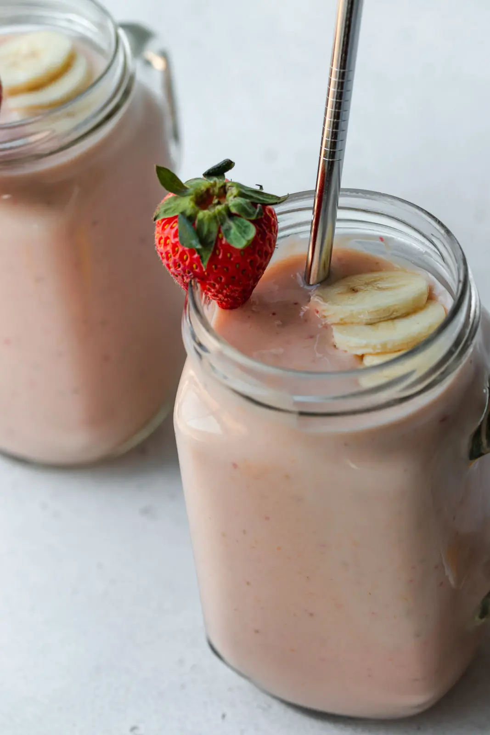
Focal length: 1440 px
Looking at the jar handle at pixel (163, 70) and the green strawberry calyx at pixel (212, 208), the camera sits closer to the green strawberry calyx.
The maximum extent of the banana slice at pixel (372, 297) is roughly 2.8 centimeters.
The green strawberry calyx at pixel (212, 208) has a width of 2.8 centimeters.
The estimated width of the jar rim at pixel (371, 372) is 6.9 centimeters.
For the strawberry at pixel (216, 234), the width is 3.3 centimeters.
